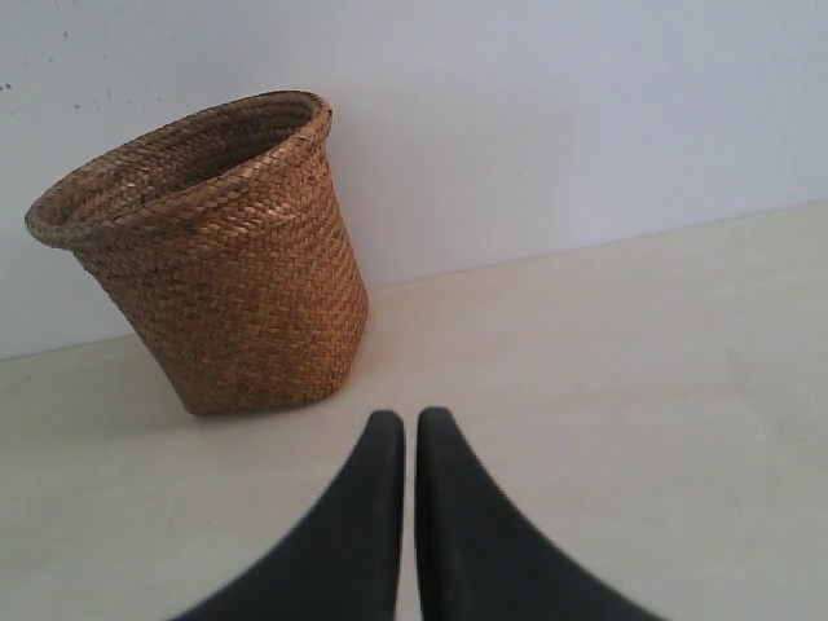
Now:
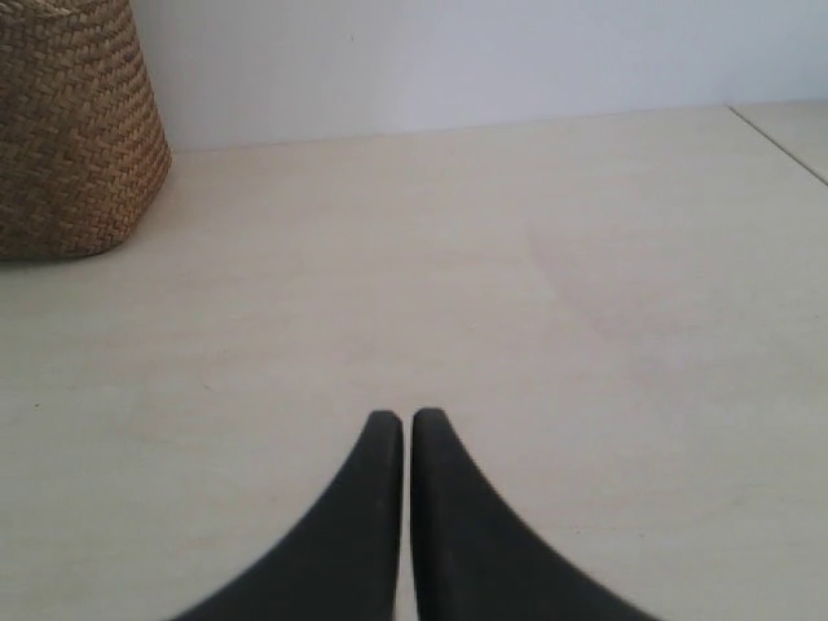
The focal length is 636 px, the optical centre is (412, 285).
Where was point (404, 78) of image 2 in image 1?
[572, 201]
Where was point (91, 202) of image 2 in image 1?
[314, 360]
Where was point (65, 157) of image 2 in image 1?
[294, 327]
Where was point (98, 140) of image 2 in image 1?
[318, 309]
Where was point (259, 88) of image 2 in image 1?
[439, 229]
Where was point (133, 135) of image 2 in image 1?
[343, 297]
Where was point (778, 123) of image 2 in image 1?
out of view
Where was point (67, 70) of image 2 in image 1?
[294, 260]
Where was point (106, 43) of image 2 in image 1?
[321, 230]
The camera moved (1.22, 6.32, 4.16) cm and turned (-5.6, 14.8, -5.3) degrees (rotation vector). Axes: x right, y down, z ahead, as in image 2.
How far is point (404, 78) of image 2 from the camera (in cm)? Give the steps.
Match in image 1: (572, 201)
Lens distortion: small
Without the rotation = (572, 201) rotated by (5.6, -14.8, 5.3) degrees = (416, 148)
Shift in y = 148 - 78 = 70 px
Pixels from centre = 148 - 285 = -137 px
Depth = (focal length * move down - pixels from centre * move ahead) / shift = (636 * 6.32 - (-137) * 4.16) / 70 = (4019.52 - (-569.92)) / 70 = 4589.44 / 70 = 65.6 cm
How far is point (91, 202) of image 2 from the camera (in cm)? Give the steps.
Match in image 1: (314, 360)
Lens distortion: small
Without the rotation = (314, 360) rotated by (5.6, -14.8, 5.3) degrees = (132, 283)
Shift in y = 283 - 202 = 81 px
Pixels from centre = 283 - 285 = -2 px
Depth = (focal length * move down - pixels from centre * move ahead) / shift = (636 * 6.32 - (-2) * 4.16) / 81 = (4019.52 - (-8.32)) / 81 = 4027.84 / 81 = 49.7 cm
